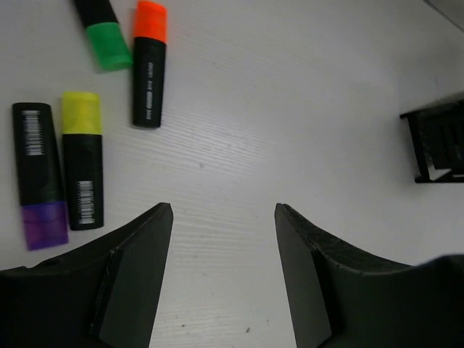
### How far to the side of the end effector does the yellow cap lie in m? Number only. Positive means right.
-0.109

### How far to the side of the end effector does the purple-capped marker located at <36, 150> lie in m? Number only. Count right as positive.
-0.134

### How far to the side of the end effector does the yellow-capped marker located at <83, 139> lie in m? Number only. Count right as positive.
-0.107

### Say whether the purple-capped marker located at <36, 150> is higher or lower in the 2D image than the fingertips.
higher

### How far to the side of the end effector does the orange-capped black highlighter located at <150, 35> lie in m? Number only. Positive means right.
-0.063

